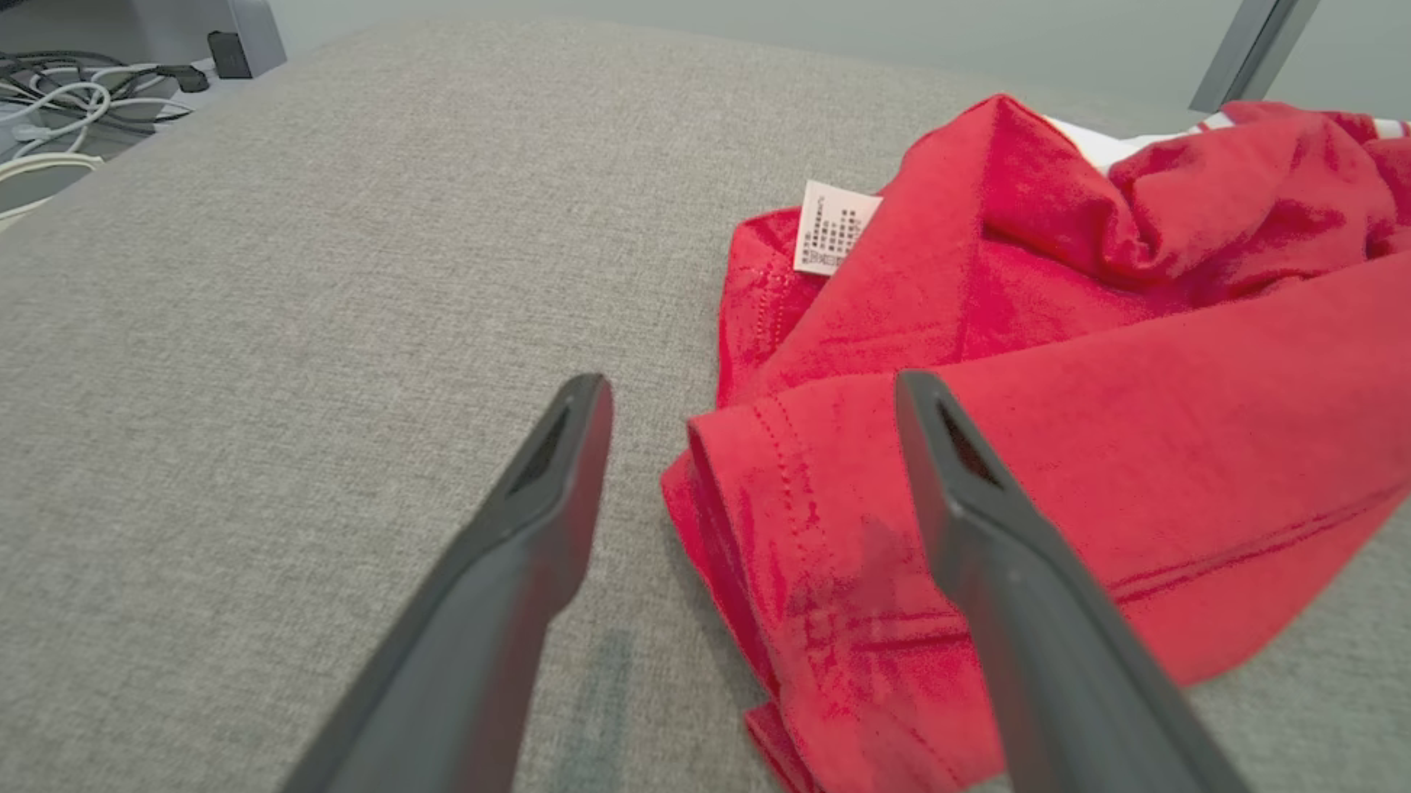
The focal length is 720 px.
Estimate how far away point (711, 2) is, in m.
0.659
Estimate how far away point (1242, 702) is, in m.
0.143
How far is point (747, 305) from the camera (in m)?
0.196
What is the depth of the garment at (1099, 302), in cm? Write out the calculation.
Real span ≈ 15.0 cm
Endpoints: (1006, 98), (1258, 649)
Span in the image = sqrt((1258 - 1006)^2 + (649 - 98)^2) = 606 px
Depth = focal length * real span / span in the image = 720 * 15.0 / 606 = 17.8 cm
